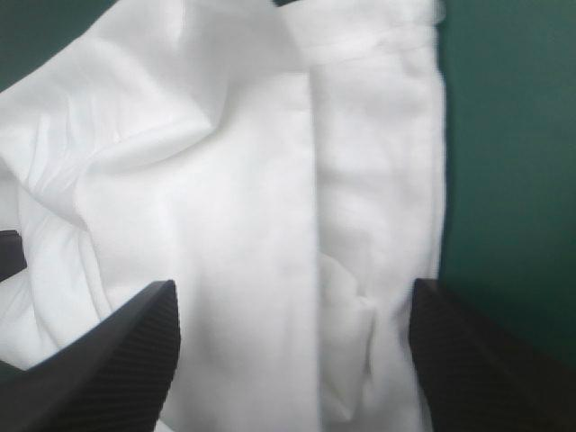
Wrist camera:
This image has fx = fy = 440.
What's the distance to the surface at (29,55) from the camera position in cm? Roughly is fine.
about 29 centimetres
Compare the surface at (403,145) with the surface at (107,416): which one is closer to the camera?
the surface at (107,416)
How far away from the viewer does the surface at (348,115) sit in cm? Roughly is fine.
about 14 centimetres
Give me the range from the camera to the surface at (445,289). I need it in cm. Roughly is fine.
about 11 centimetres
